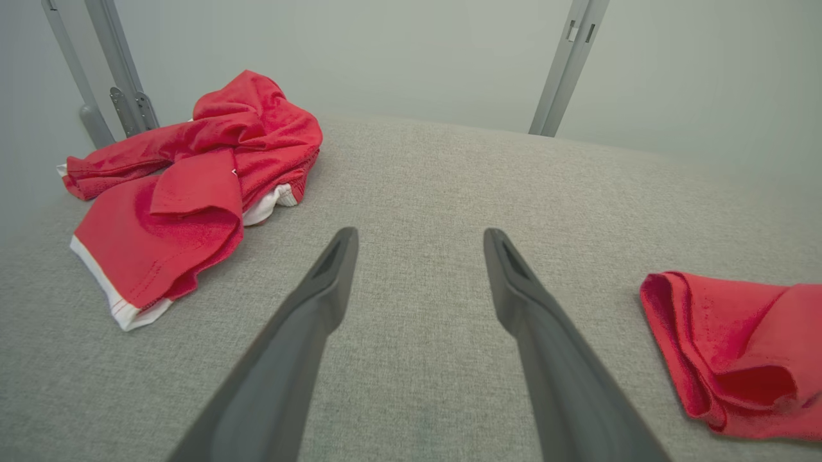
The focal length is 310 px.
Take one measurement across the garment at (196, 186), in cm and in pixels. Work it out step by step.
Physical size ~ 18.5 cm
Endpoints: (81, 257), (312, 115)
Size in the image = sqrt((312 - 81)**2 + (257 - 115)**2) = 271 px
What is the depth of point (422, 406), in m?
0.153
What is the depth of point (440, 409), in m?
0.153
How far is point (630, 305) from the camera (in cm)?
20.5
